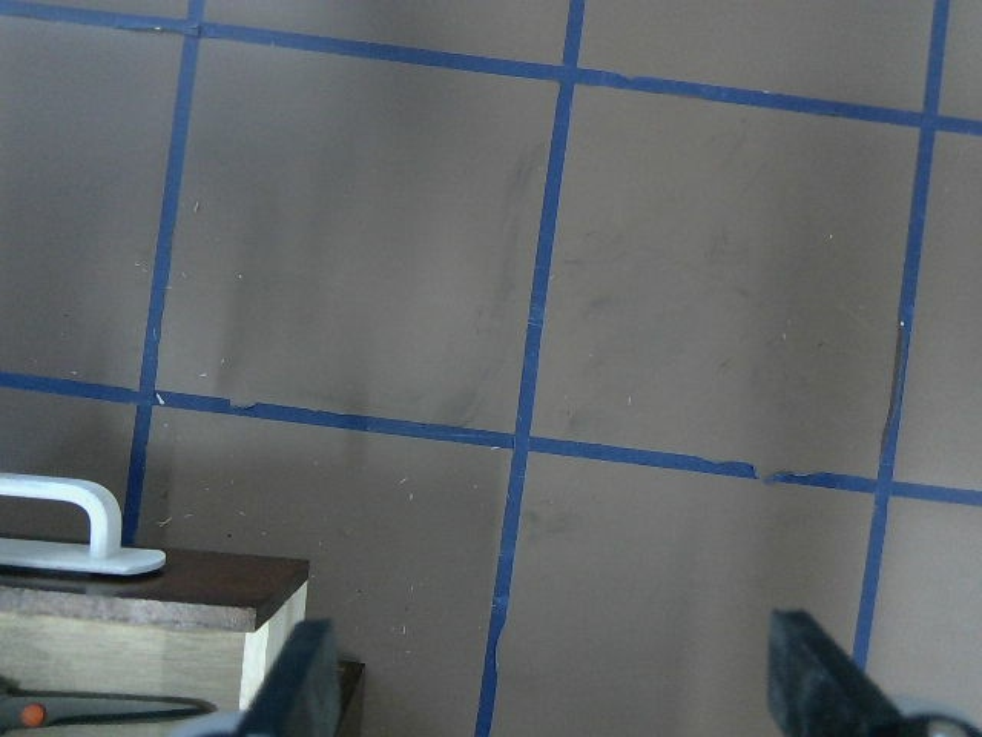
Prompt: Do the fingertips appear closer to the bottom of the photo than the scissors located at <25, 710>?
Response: No.

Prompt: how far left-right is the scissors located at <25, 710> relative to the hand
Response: 23.4cm to the left, approximately.

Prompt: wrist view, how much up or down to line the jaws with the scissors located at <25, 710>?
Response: 12.0cm down in the tool frame.

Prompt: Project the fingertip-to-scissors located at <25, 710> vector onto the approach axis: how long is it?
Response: About 15.9cm.

